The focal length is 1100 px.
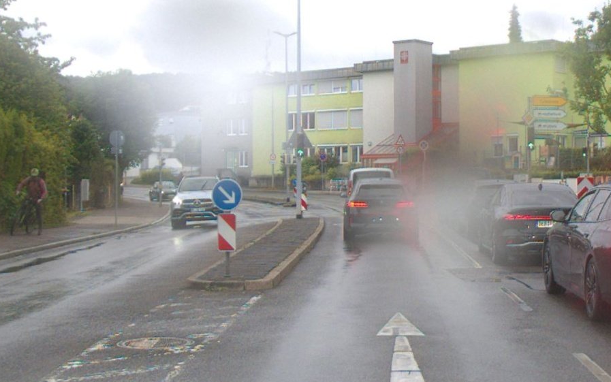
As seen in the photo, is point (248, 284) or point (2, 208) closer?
point (248, 284)

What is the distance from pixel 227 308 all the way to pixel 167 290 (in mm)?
2783

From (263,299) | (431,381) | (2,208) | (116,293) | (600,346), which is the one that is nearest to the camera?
(431,381)

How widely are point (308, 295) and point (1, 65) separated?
96.6ft

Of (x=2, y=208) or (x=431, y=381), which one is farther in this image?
(x=2, y=208)

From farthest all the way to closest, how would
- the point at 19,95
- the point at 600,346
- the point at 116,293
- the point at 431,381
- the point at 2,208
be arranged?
the point at 19,95
the point at 2,208
the point at 116,293
the point at 600,346
the point at 431,381

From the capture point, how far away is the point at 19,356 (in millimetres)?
9675

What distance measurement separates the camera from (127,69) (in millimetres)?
74549

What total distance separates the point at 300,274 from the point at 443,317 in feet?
19.6

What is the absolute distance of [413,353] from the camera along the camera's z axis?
932 cm

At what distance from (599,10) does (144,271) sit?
55216mm

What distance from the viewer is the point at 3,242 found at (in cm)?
2704

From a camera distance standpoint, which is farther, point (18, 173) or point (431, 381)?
point (18, 173)

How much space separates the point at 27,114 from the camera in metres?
40.1

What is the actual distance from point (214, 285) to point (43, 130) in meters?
26.5

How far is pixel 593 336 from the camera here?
10.9 metres

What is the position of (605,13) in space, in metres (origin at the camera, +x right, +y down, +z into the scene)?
(18.16, -10.23, 65.33)

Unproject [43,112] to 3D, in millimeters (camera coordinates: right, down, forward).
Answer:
(-9645, -2796, 41533)

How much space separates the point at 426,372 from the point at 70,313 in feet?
19.0

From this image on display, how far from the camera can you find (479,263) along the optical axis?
19.6 meters

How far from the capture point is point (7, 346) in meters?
10.4

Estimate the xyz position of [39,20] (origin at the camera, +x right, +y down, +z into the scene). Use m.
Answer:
(-13.86, -8.51, 58.73)

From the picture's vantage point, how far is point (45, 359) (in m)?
9.51
